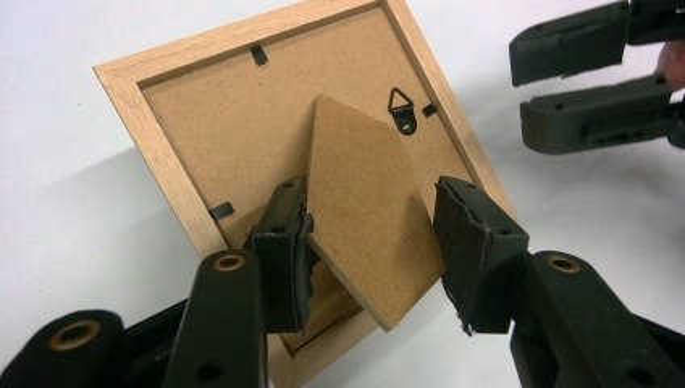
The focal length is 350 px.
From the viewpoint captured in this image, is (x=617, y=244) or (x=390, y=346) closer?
(x=390, y=346)

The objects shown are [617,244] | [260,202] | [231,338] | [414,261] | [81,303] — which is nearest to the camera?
[231,338]

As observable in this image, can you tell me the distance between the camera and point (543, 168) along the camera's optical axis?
20.3cm

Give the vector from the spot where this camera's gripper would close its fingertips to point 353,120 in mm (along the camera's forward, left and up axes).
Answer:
(4, 6, 32)

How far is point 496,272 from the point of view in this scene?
7.0cm

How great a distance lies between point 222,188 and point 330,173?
3.5 cm

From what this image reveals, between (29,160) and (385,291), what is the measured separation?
0.190 m

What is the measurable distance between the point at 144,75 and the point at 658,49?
0.355 m

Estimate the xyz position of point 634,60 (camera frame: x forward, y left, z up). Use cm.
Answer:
(26.1, -21.8, 10.0)

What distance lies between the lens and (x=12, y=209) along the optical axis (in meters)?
0.157

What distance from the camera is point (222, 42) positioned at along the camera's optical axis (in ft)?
0.352

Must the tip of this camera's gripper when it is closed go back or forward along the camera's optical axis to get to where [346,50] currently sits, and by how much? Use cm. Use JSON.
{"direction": "forward", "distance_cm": 1.9}

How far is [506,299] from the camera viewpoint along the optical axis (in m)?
0.072

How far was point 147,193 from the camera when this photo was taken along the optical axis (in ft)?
0.552

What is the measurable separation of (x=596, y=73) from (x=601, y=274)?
0.507 feet

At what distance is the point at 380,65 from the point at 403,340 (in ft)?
0.378

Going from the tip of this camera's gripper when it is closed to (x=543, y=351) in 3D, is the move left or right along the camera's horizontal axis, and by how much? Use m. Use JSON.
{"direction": "right", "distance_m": 0.027}

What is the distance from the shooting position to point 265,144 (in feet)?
0.366

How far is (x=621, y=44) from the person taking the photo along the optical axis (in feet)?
0.439

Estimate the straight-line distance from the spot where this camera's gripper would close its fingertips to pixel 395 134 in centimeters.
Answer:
3.2

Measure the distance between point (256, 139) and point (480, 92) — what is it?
0.563 ft

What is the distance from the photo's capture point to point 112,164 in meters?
0.173

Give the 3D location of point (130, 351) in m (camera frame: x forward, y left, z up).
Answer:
(0.061, 0.037, -0.028)

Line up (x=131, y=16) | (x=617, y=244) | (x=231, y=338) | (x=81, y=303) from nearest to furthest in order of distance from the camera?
1. (x=231, y=338)
2. (x=81, y=303)
3. (x=617, y=244)
4. (x=131, y=16)

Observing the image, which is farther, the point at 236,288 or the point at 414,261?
the point at 414,261

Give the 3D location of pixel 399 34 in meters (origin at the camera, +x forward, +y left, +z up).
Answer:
(0.143, -0.023, 0.065)
